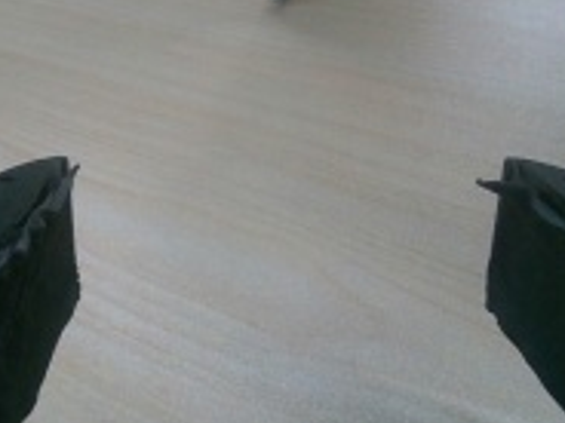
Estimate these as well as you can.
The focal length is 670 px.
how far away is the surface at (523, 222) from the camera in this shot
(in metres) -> Looks like 0.092 metres.
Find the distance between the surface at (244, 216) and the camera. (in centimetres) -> Depth: 17.2 centimetres.
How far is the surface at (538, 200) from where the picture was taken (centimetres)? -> Roughly 9.0 centimetres.
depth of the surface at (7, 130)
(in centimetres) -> Somewhere near 20.2 centimetres.
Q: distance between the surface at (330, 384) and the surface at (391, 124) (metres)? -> About 0.075 metres apart.
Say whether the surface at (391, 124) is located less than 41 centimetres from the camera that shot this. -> Yes
